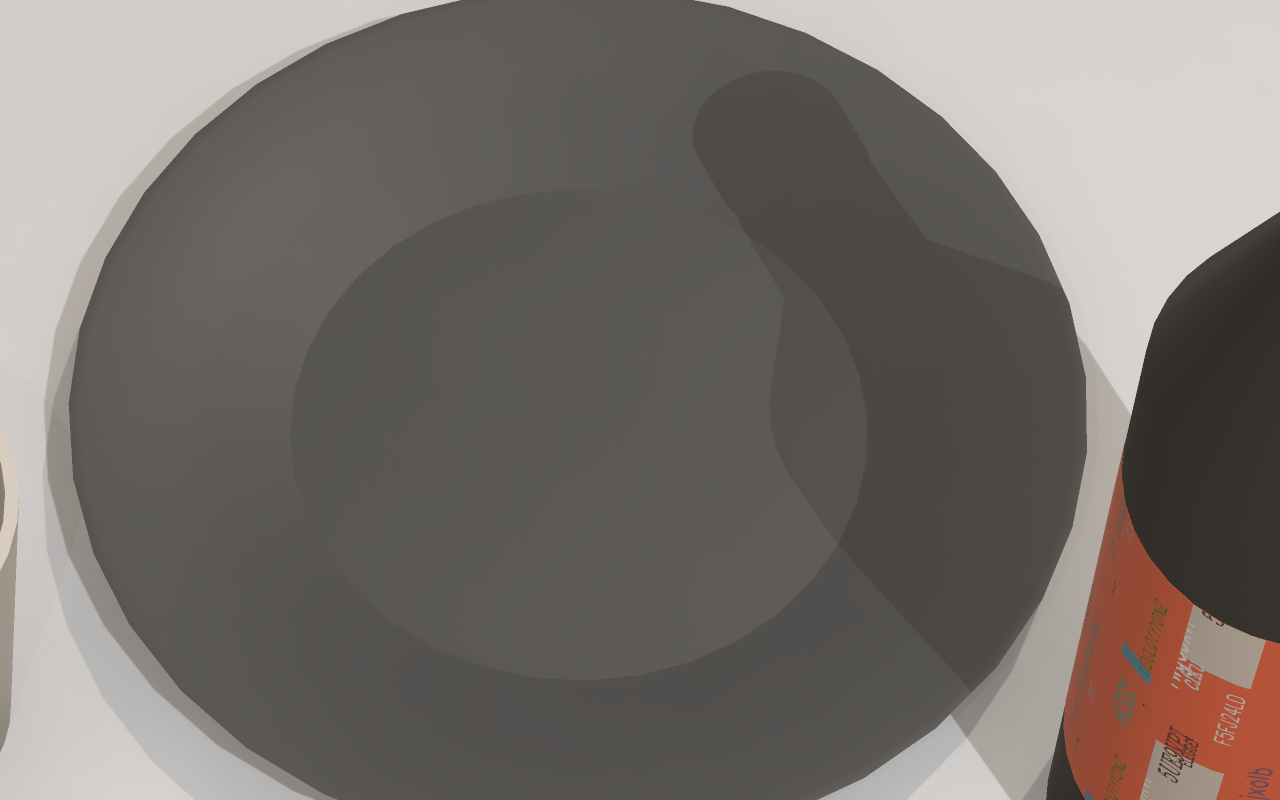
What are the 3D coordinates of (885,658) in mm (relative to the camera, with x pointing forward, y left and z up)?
(918, -58, -61)

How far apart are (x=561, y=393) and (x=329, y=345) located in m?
0.06

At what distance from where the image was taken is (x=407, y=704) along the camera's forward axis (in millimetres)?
914

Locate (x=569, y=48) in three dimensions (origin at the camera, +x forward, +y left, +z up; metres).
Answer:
(1.010, 0.018, 0.091)

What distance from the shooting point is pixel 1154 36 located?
103.4 cm

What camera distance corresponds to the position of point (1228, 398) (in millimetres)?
732

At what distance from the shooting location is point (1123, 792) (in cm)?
84.9

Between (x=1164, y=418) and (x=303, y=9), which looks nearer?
(x=1164, y=418)

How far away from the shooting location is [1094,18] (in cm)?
103.7

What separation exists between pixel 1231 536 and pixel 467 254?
0.975 feet

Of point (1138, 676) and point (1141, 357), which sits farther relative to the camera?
point (1141, 357)

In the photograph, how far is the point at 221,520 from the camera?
939 mm

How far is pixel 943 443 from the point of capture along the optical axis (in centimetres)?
95.5

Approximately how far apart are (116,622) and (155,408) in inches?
2.12

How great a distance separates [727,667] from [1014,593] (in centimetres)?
7.0

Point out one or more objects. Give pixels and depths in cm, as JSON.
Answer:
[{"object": "plate", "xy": [578, 410], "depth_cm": 96.5}]

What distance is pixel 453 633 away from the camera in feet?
3.06

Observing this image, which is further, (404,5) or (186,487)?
(404,5)
